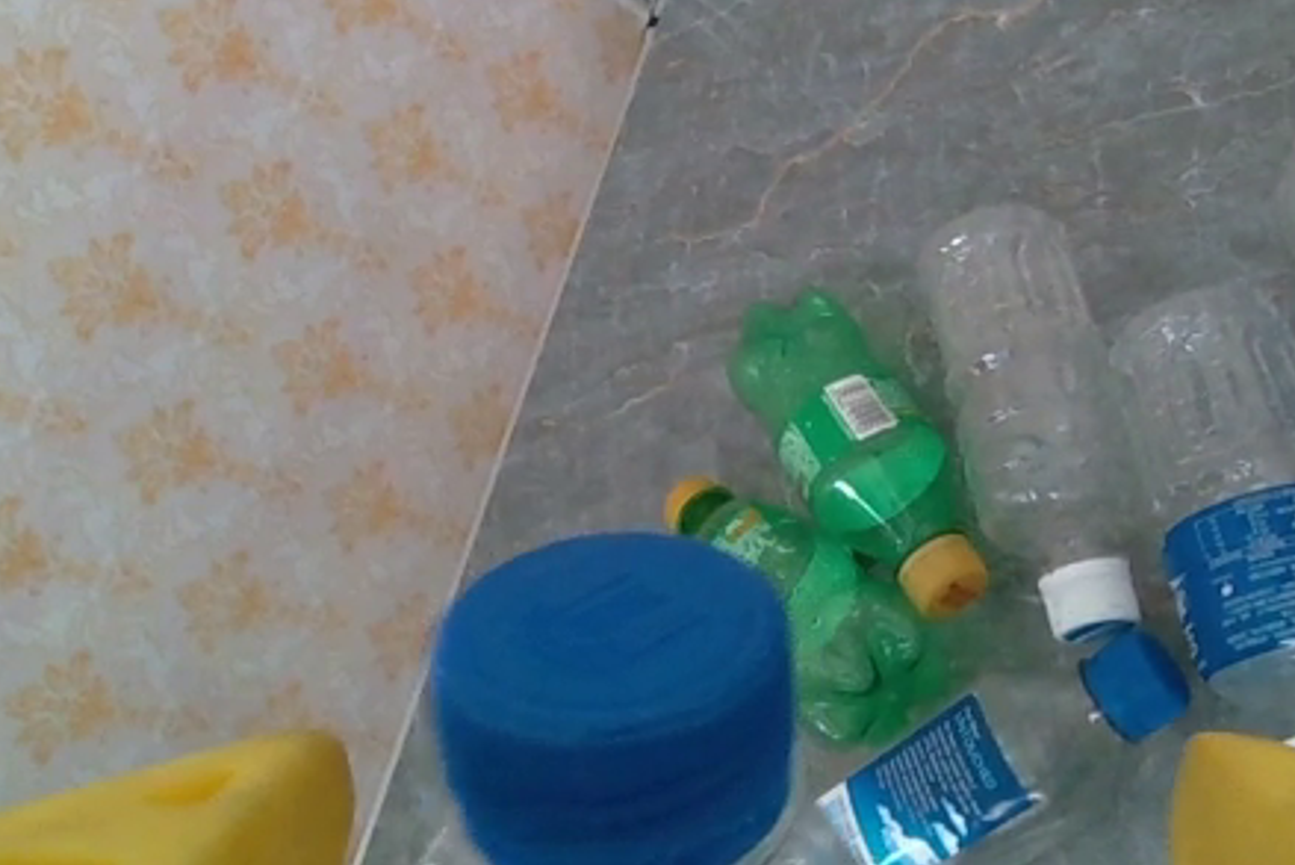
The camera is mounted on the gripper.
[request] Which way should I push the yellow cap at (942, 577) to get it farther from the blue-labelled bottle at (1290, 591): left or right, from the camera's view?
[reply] Left.
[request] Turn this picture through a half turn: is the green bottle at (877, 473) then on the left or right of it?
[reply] Left.
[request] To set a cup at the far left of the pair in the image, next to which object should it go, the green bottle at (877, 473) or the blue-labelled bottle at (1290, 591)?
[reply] The green bottle.
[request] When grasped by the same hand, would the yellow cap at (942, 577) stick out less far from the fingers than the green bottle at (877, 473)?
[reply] Yes.
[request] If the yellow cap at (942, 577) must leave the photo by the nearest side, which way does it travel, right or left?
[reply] Right.
